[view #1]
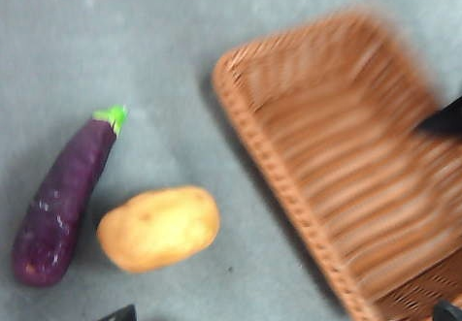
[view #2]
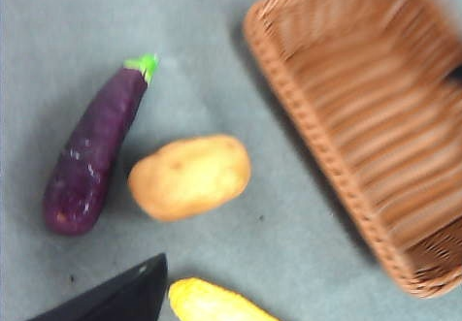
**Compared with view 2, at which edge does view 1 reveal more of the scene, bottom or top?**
top

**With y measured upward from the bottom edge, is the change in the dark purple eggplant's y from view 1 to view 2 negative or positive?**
positive

